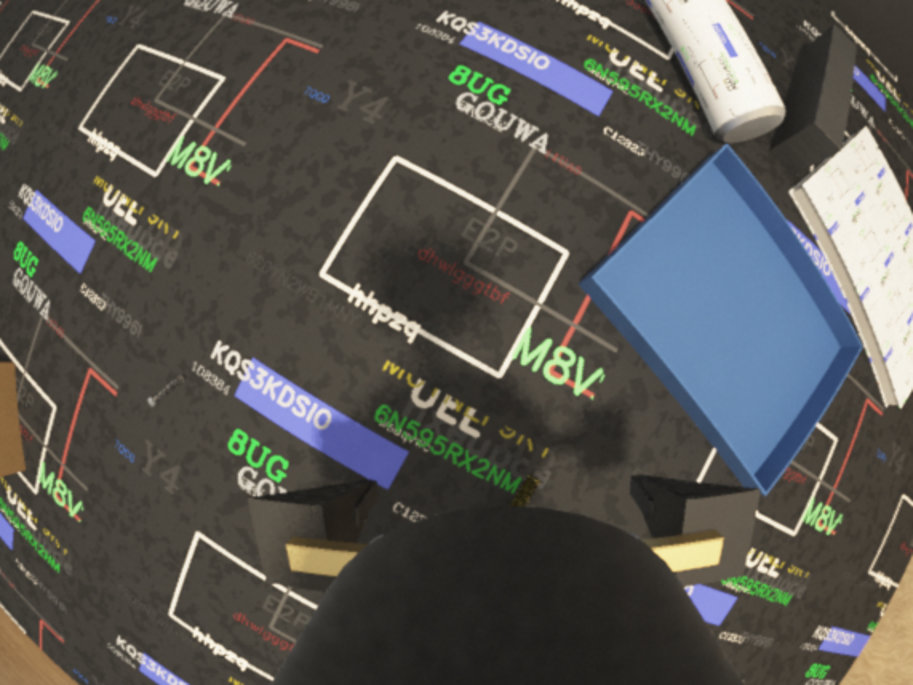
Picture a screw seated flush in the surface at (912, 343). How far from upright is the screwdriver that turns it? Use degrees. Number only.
0

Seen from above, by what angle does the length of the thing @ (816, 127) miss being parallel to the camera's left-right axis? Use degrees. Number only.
58

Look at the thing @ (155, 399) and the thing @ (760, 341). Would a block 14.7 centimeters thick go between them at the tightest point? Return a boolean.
True

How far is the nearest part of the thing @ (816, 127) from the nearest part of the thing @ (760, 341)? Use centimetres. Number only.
5.4

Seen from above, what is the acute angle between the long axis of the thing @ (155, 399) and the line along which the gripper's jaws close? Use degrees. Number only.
32

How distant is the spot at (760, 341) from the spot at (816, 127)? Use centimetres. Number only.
14.9

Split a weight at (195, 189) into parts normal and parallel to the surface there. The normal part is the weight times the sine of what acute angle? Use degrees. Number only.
90

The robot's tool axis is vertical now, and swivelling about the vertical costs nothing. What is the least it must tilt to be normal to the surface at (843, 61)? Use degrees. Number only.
0

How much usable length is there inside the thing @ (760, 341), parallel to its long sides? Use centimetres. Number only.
17.1

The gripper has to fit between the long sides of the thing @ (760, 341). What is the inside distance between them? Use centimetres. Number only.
13.0

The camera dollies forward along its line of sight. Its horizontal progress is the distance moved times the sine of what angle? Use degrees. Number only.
3

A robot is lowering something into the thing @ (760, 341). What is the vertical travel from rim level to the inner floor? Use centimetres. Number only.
2.1

